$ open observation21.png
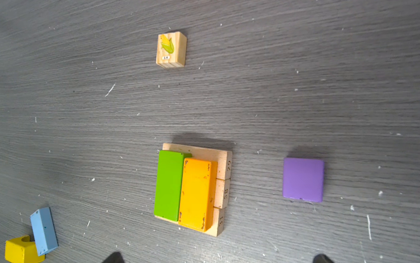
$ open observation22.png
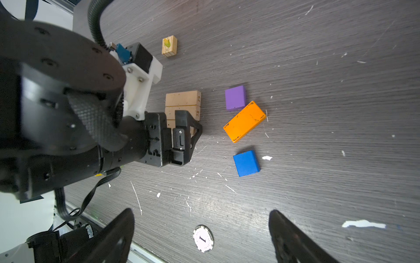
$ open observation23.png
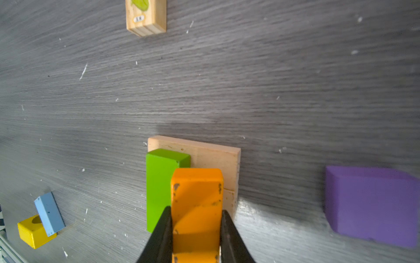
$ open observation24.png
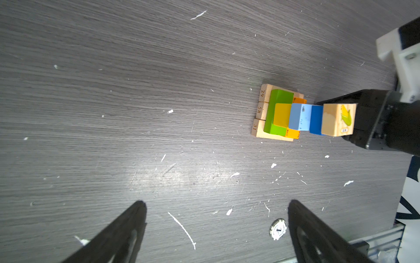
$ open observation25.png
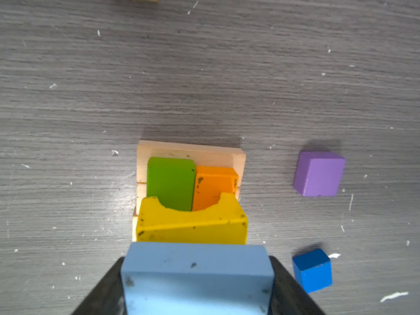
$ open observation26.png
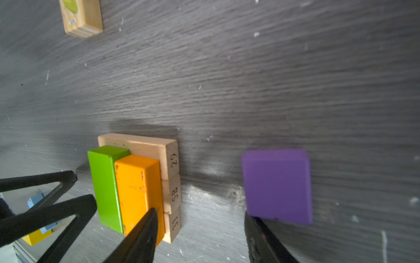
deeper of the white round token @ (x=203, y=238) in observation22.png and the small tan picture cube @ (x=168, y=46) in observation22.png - the small tan picture cube
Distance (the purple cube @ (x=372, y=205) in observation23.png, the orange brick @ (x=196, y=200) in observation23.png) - 0.085 m
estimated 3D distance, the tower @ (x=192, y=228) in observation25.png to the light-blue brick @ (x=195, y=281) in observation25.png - 0.030 m
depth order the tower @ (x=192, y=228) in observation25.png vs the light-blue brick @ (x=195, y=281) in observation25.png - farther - the tower
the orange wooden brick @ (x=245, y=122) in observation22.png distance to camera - 0.214 m
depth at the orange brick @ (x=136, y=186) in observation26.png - 0.096 m
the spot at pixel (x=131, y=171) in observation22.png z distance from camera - 0.363 m
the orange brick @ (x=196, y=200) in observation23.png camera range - 0.077 m
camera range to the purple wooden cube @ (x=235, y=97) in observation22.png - 0.223 m
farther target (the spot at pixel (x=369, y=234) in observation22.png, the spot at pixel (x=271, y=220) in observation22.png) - the spot at pixel (x=369, y=234) in observation22.png
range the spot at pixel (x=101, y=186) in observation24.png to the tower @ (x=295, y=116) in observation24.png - 0.241 m
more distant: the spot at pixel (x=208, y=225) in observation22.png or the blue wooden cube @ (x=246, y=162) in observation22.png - the spot at pixel (x=208, y=225) in observation22.png
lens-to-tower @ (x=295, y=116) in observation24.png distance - 0.171 m
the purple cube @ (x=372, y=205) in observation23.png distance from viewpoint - 0.070 m
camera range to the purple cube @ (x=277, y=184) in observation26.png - 0.071 m
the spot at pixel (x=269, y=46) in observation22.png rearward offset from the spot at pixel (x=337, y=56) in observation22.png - 0.039 m
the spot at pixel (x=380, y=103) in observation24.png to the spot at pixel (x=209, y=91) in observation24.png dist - 0.201 m
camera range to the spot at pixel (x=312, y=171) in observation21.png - 0.158 m
